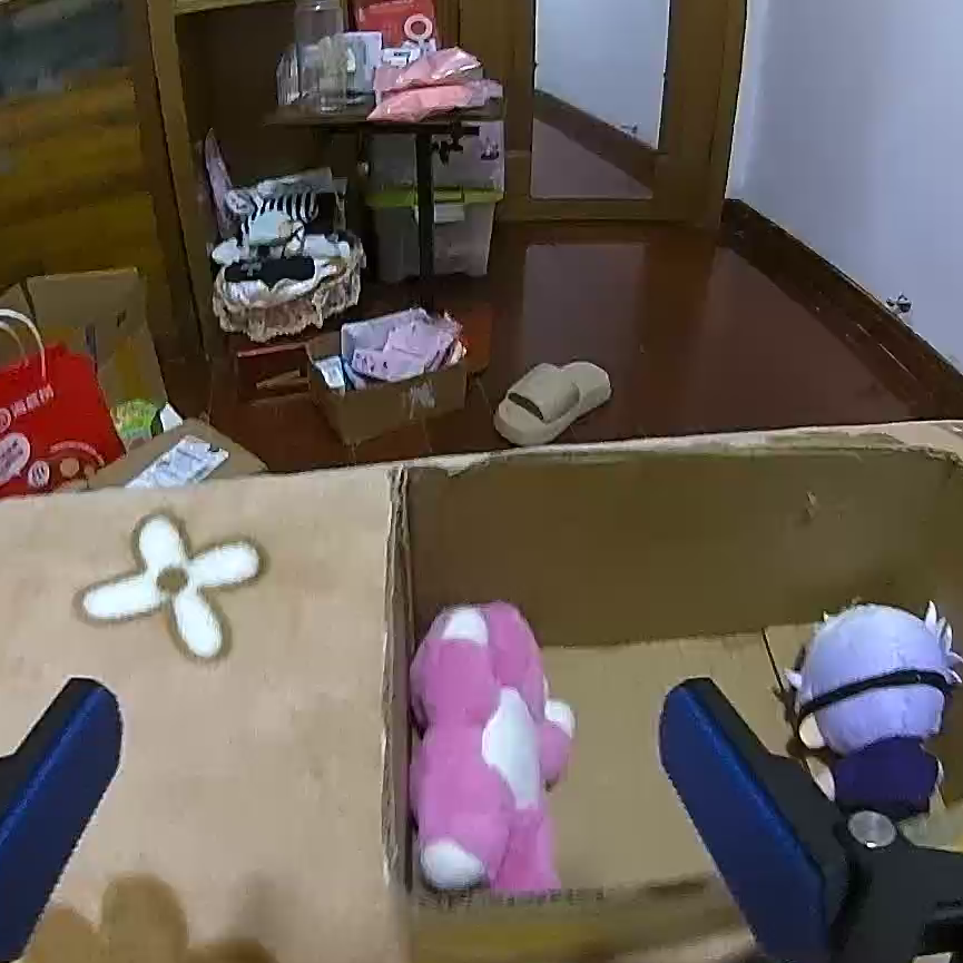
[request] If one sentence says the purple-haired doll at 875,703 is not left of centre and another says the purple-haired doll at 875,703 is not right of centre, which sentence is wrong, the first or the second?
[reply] The second.
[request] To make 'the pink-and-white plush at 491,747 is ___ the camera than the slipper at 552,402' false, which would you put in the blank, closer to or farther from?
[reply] Farther from.
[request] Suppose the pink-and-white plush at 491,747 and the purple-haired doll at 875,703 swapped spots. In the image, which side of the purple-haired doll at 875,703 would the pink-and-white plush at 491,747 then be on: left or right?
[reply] Right.
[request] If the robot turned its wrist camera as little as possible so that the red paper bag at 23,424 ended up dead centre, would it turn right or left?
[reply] Left.
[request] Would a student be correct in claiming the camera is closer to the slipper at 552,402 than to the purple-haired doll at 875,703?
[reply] No.
